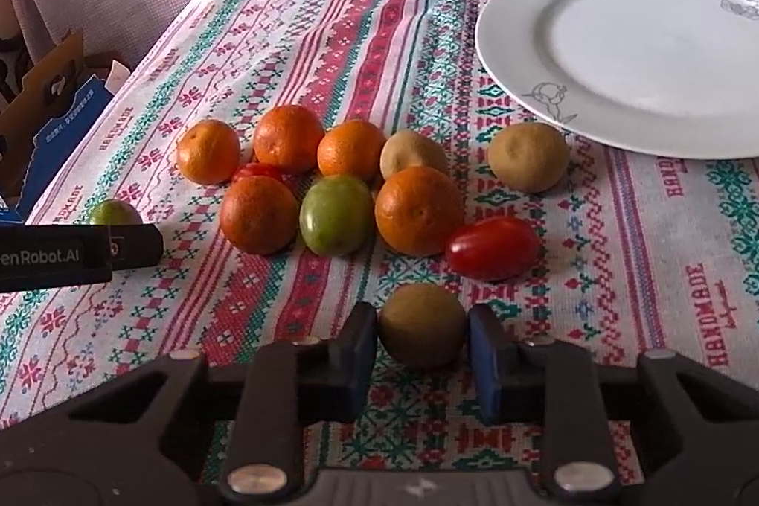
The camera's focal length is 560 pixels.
Q: Which thirds line would the white plate located at (x=664, y=50) have to cross the centre of the frame to reach: left or right?
A: left
Q: Which way should the tomato located at (x=495, y=248) slide to get farther from the centre of the photo, right or left?
A: right
